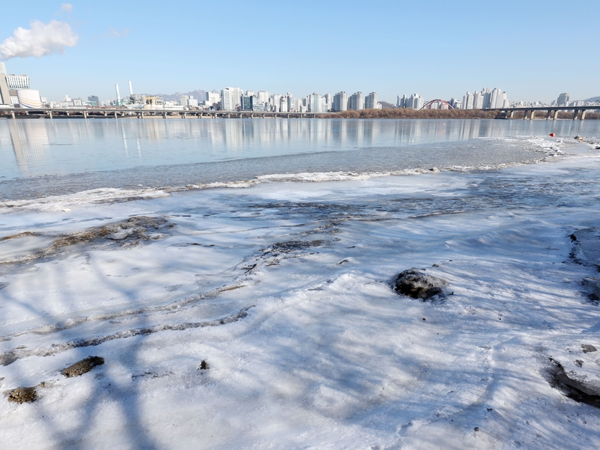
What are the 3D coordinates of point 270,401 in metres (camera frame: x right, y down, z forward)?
(-0.21, 1.26, 2.41)

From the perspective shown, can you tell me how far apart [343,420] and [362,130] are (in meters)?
51.3

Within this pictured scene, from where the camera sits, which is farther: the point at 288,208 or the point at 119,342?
the point at 288,208

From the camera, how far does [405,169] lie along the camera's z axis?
1560 cm

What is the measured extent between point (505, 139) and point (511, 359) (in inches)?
1460

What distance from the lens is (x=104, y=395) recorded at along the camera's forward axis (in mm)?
2460

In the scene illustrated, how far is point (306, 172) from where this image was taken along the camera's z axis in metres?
14.9

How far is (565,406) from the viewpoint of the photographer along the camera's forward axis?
2.18 metres

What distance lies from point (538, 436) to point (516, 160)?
66.8 feet

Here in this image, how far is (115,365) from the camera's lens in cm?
276

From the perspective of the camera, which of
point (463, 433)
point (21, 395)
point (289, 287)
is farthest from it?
point (289, 287)

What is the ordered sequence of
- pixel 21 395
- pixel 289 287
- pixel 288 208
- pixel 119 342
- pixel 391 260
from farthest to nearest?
1. pixel 288 208
2. pixel 391 260
3. pixel 289 287
4. pixel 119 342
5. pixel 21 395

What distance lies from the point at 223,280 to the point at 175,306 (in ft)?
2.67

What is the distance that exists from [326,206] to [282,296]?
5.40 m

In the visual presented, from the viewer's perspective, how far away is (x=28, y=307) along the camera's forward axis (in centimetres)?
380

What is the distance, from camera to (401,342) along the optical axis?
3.01m

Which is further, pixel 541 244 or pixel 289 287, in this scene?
pixel 541 244

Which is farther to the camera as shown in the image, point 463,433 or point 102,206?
point 102,206

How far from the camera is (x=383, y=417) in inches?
87.3

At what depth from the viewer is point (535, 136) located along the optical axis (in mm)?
36456

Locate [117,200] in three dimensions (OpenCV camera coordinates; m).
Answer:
(-5.07, -0.69, 9.52)

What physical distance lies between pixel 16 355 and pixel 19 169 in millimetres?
16329

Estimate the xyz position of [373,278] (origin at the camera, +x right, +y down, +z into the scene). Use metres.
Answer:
(0.92, 0.66, 4.18)
